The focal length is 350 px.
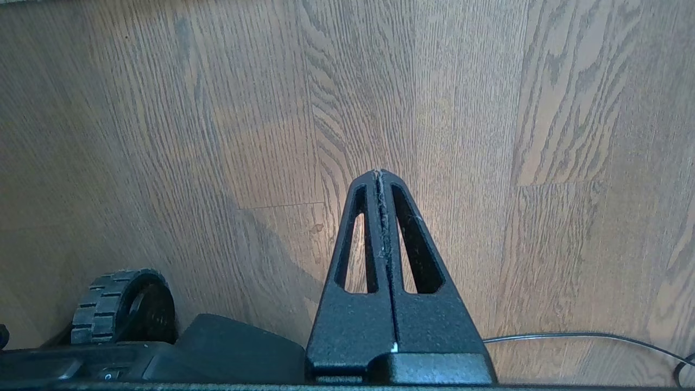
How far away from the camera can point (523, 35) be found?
15.24 inches

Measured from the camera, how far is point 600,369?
1.957 feet

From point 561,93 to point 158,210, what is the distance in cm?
54.2

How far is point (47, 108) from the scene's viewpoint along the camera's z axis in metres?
0.43

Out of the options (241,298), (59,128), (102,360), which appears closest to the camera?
(102,360)

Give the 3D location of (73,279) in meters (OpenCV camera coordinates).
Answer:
(-0.423, 0.126, 0.535)

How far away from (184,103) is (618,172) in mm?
561

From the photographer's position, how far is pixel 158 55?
40.2cm

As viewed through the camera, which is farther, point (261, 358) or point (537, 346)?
point (537, 346)

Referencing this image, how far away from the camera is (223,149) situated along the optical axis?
1.470 feet

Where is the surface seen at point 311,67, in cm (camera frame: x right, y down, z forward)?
(-4.3, -15.2, 40.6)

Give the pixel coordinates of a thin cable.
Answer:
[585,334]

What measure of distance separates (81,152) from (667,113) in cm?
74.2

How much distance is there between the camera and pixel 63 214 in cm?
48.9

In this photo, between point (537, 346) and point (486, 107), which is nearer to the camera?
point (486, 107)

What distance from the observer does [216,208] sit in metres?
0.48

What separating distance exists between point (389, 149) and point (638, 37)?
305 mm

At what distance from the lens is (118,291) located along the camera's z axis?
43.6 cm
